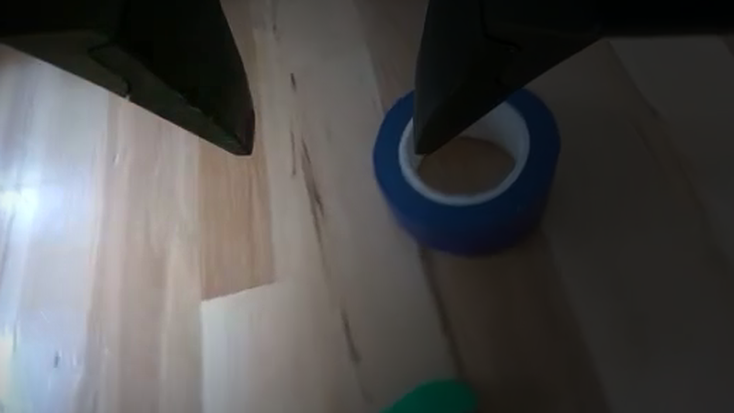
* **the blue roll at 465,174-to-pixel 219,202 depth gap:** 3 cm
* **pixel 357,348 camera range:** 16 cm
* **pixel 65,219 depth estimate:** 22 cm
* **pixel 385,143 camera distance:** 16 cm
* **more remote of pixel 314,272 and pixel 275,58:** pixel 275,58
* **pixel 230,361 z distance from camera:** 17 cm
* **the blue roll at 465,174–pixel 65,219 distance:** 19 cm
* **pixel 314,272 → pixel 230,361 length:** 4 cm
